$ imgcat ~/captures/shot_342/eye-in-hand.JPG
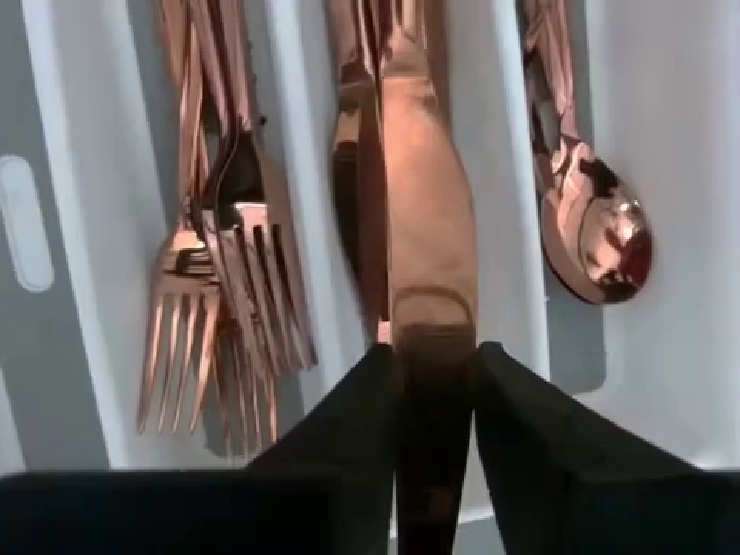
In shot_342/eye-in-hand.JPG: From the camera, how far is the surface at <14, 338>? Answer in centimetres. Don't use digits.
Sixteen centimetres
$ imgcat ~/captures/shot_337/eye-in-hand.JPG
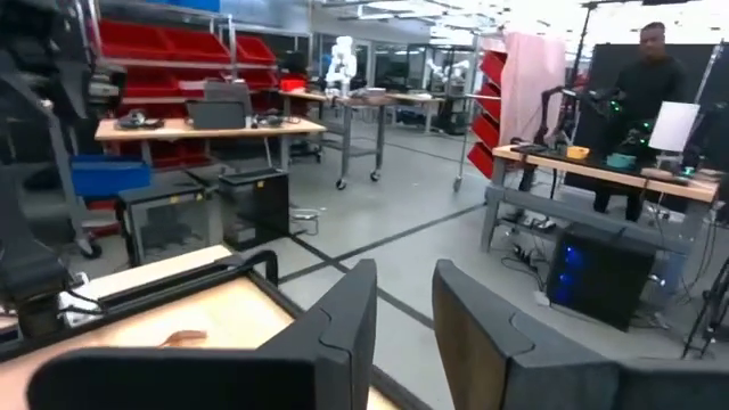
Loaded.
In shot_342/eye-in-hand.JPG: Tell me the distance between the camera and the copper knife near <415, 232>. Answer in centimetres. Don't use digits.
Nine centimetres
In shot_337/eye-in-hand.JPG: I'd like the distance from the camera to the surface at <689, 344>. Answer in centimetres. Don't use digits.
Two hundred three centimetres
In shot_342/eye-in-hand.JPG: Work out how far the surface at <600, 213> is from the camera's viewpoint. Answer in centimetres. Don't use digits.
Sixteen centimetres
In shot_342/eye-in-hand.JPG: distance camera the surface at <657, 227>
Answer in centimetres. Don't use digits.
Seventeen centimetres
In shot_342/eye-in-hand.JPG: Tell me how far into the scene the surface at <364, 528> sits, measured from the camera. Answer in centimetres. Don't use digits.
Six centimetres
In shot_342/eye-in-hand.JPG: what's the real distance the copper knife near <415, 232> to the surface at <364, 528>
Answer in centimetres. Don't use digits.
Five centimetres
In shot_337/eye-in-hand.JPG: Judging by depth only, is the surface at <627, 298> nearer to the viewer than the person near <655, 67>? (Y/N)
Y
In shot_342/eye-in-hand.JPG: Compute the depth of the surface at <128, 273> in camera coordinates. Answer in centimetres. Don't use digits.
Fifteen centimetres
